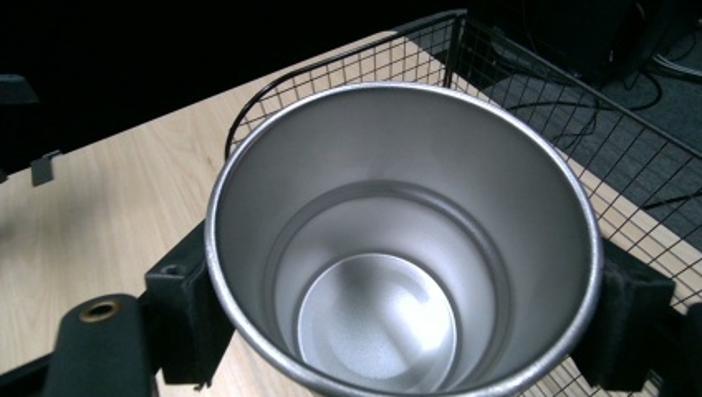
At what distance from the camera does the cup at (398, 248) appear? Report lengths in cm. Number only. 12
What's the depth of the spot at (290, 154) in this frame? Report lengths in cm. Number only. 9
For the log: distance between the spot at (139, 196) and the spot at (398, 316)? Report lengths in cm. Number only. 37
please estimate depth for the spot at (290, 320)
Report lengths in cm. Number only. 10
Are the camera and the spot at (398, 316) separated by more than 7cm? yes
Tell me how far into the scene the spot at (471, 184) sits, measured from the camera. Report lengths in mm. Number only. 97
